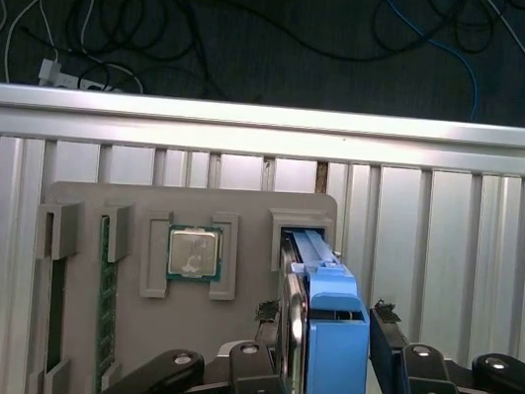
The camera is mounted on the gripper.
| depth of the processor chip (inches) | 10 |
